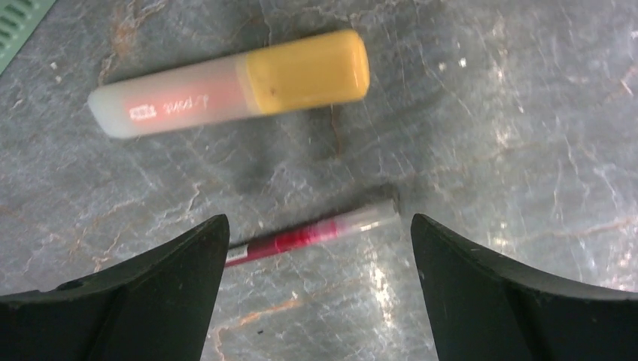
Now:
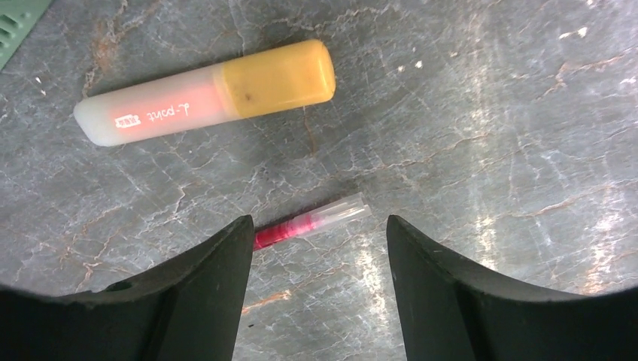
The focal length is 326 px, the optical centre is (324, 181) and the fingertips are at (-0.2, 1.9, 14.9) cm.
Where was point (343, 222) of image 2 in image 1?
[365, 230]
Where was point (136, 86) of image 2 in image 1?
[154, 74]
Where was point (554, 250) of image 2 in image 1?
[598, 274]
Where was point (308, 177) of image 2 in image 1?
[331, 180]
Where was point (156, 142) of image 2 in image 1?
[172, 136]
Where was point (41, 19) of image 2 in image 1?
[59, 1]
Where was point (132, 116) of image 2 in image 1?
[148, 106]
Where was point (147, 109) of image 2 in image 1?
[163, 100]
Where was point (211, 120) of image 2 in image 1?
[231, 115]
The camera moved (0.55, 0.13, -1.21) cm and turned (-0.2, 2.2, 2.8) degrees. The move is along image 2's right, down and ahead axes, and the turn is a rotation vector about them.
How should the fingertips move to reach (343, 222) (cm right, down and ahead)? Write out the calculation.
Same point in image 1: (365, 230)
Lens distortion: small
With the camera's turn undone = (365, 230) rotated by (0.2, -2.2, -2.8) degrees = (355, 227)
Parallax in x = 355 - 343 = 12 px
Pixels from centre = 355 - 324 = 31 px
Depth = (focal length · move right - pixels from centre · move ahead) / parallax = (326 · 0.55 - 31 · (-1.21)) / 12 = (179.3 - (-37.51)) / 12 = 216.81 / 12 = 18.1 cm
Right of the camera = (x - centre x) · depth / focal length = (343 - 324) · 18.1 / 326 = 1.1 cm
Down from the camera = (y - centre y) · depth / focal length = (222 - 181) · 18.1 / 326 = 2.3 cm
From the fingertips = (right, down, depth) - fingertips = (1.1, 2.3, 18.1) - (-0.2, 1.9, 14.9) = (1.3, 0.4, 3.2) cm
Would the fingertips close on that exact spot? no
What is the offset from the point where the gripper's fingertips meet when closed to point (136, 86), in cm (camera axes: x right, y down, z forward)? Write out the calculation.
Same point in image 1: (154, 74)
Lens distortion: small
With the camera's turn undone = (154, 74) rotated by (0.2, -2.2, -2.8) degrees = (132, 79)
Parallax in y = 79 - 86 = -7 px, too small to triangulate
Estimated depth ≈ 13.7 cm
Right of the camera = (x - centre x) · depth / focal length = (136 - 324) · 13.7 / 326 = -7.9 cm
Down from the camera = (y - centre y) · depth / focal length = (86 - 181) · 13.7 / 326 = -4.0 cm
From the fingertips = (right, down, depth) - fingertips = (-7.9, -4.0, 13.7) - (-0.2, 1.9, 14.9) = (-7.7, -5.9, -1.2) cm
Would the fingertips close on that exact spot? no
